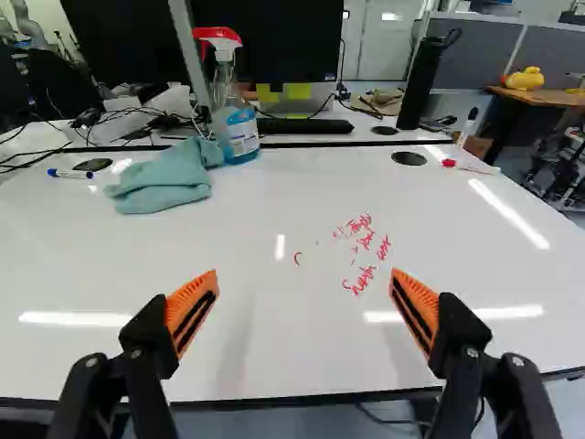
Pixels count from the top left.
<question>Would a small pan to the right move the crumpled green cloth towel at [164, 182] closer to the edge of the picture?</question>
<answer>Yes</answer>
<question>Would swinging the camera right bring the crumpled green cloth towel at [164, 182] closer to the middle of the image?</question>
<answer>No</answer>
